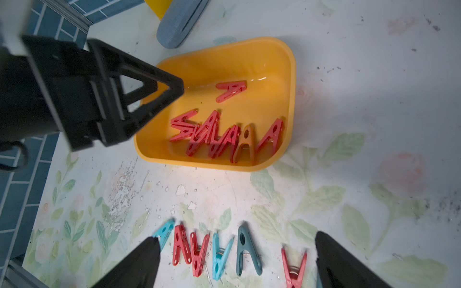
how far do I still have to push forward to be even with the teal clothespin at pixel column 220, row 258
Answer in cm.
About 8.1 cm
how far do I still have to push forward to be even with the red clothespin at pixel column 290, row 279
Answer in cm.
About 4.8 cm
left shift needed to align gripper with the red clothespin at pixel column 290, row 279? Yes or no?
No
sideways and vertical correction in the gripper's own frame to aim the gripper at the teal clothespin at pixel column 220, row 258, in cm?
1.9 cm to the left, 14.8 cm down
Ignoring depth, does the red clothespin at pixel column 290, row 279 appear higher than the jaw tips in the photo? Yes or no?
No
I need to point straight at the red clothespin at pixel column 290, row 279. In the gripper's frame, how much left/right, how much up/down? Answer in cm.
6.9 cm to the right, 13.1 cm down
